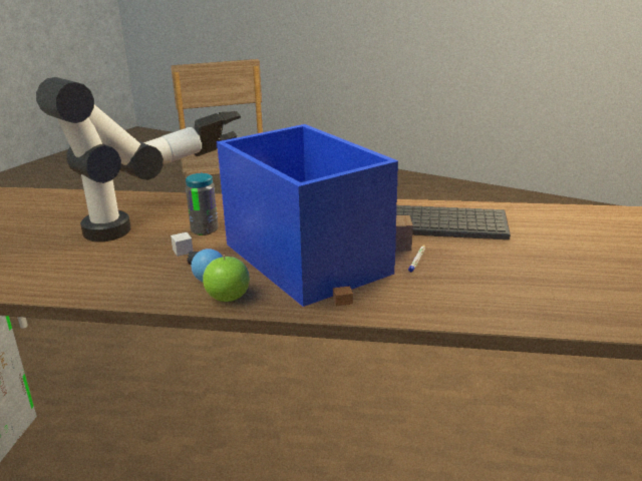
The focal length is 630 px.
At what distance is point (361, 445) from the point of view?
189.2 centimetres

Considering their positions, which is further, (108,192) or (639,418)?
(639,418)

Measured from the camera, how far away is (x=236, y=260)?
1091 millimetres

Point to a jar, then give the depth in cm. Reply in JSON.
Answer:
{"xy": [202, 203], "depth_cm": 131.5}

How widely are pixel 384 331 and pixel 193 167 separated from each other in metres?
1.97

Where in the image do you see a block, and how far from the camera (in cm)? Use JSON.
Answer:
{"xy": [342, 296], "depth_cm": 107.6}

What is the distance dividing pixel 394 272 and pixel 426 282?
6.3 centimetres

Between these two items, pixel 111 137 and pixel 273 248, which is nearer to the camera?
pixel 273 248

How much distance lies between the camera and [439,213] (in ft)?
4.57

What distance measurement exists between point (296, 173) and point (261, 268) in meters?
0.25

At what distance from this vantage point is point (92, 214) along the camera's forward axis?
1.33 metres

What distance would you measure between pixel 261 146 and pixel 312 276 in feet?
1.08

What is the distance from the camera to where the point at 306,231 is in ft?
3.37

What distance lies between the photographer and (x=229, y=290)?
1065 millimetres

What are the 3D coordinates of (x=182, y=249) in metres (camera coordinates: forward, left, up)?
(1.262, 0.279, -0.017)

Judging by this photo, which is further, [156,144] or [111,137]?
[156,144]

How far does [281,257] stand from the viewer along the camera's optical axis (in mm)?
1104

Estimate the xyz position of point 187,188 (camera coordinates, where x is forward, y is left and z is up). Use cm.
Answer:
(131.3, 27.9, 10.8)

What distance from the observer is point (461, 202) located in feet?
4.86

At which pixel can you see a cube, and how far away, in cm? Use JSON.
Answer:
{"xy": [182, 244], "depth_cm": 125.8}
